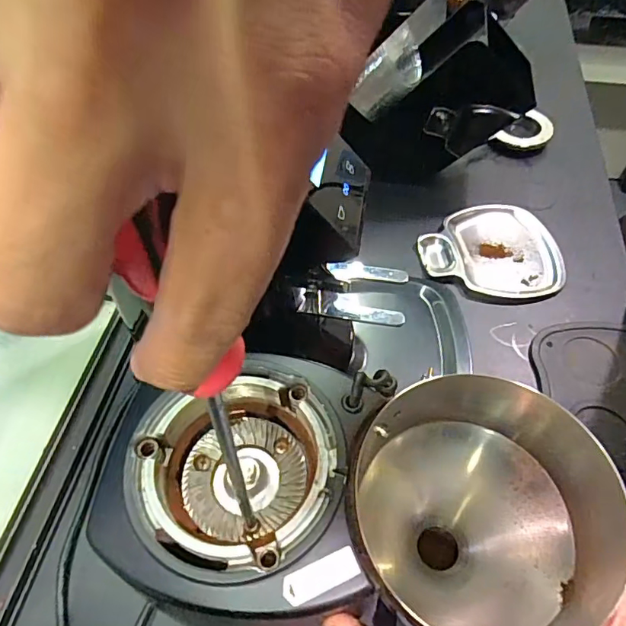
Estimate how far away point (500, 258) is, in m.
0.656
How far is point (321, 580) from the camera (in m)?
0.205
